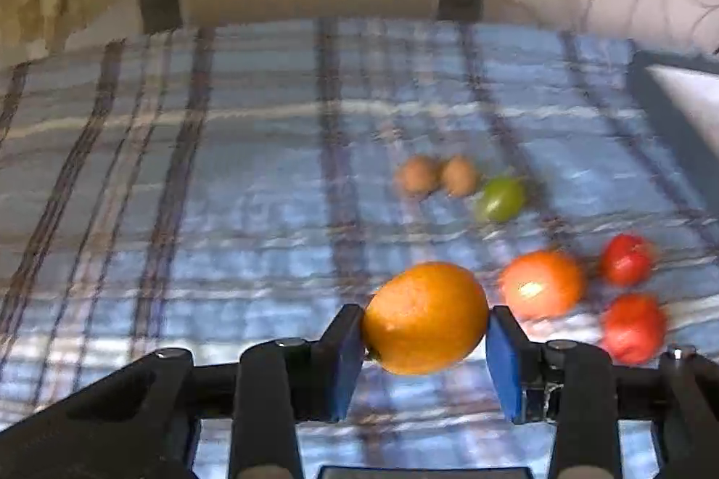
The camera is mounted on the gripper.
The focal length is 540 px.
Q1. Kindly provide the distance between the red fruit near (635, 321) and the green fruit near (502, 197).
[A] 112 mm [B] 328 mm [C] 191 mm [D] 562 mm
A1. A

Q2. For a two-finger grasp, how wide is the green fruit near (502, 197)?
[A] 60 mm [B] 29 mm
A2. B

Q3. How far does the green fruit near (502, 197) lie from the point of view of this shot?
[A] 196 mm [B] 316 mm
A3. B

